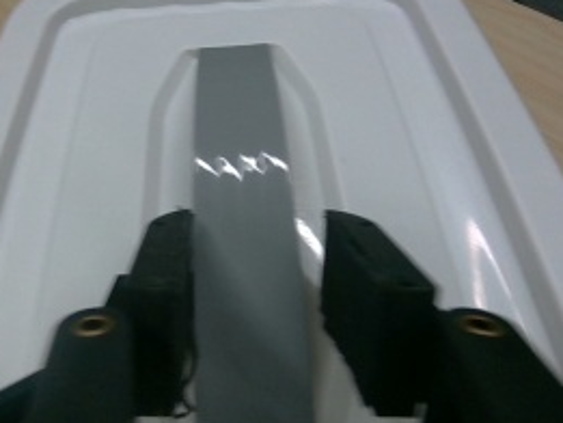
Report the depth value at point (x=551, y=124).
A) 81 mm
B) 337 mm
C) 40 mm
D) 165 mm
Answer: B) 337 mm
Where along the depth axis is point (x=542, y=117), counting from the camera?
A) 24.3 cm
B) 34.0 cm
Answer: B) 34.0 cm
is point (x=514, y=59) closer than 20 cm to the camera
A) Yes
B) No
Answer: B) No
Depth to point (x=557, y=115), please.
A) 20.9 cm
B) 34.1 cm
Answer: B) 34.1 cm
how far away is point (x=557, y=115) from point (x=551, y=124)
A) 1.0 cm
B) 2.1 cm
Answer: A) 1.0 cm
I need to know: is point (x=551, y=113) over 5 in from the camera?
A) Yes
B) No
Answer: A) Yes
